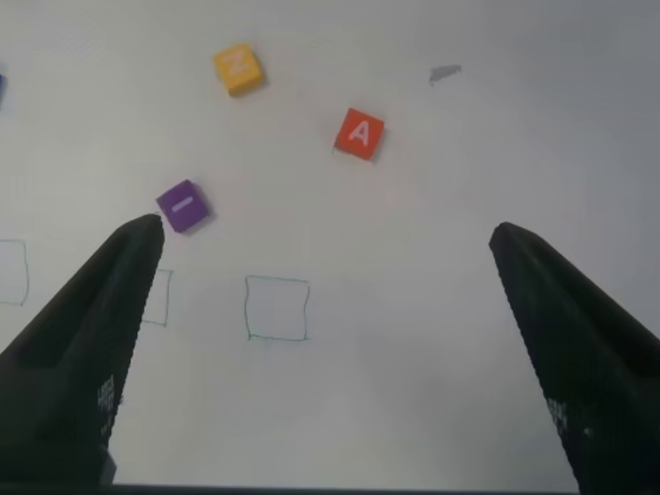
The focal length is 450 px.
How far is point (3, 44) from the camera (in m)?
0.356
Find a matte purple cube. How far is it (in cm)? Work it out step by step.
Location: (183, 206)
Opposite edges: (172, 189), (194, 224)
Apparent size = √((194 − 172)² + (224 − 189)²) = 41 px
Actual size ≈ 3.1 cm
Depth = focal length × actual size ÷ apparent size = 450 × 3.1 ÷ 41 = 34.0 cm
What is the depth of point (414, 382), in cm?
35.4
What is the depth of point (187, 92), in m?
0.358
